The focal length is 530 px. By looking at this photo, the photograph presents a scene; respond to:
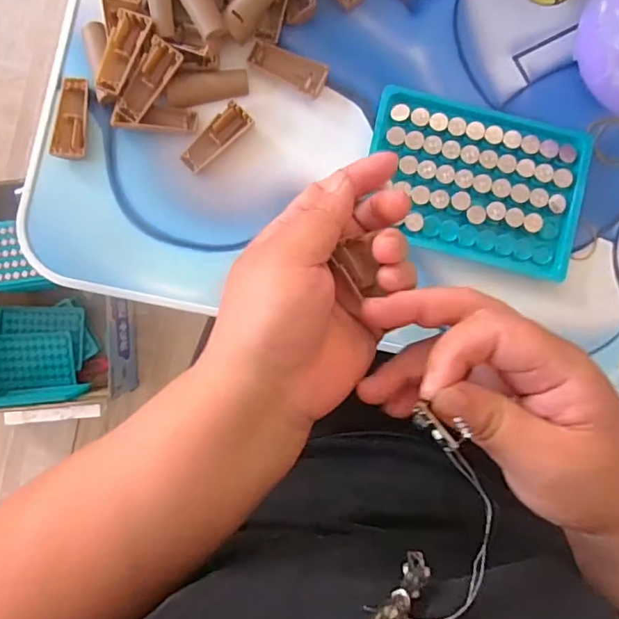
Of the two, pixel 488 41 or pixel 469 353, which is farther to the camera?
pixel 488 41

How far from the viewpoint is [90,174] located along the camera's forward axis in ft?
1.063

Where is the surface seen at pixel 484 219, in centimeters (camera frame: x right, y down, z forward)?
(10.5, -5.5, 32.0)

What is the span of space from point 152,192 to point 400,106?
162mm

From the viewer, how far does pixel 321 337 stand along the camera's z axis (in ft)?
0.753

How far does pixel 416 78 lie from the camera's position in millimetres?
324

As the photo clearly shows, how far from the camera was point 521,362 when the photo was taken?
216 millimetres

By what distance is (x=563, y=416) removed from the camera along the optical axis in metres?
0.219

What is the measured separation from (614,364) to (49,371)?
29.41 inches

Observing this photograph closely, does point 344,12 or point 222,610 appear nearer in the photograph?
point 222,610

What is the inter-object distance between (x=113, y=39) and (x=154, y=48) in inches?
1.00

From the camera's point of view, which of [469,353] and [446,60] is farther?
[446,60]

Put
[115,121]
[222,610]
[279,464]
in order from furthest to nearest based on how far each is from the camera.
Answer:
[115,121] > [279,464] > [222,610]

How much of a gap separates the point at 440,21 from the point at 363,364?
0.230 m

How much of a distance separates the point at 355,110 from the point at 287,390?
0.192 meters

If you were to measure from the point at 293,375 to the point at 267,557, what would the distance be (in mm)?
93

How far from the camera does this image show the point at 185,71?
1.017ft

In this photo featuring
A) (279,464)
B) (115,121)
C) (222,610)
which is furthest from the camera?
(115,121)

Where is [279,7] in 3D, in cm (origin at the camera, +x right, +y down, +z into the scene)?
(-1.9, -18.7, 31.7)

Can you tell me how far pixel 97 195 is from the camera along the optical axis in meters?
0.325

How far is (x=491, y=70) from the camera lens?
13.04 inches

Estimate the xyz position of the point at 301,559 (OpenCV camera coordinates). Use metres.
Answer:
(-0.004, 0.115, 0.253)

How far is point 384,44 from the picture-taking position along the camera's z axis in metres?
0.325
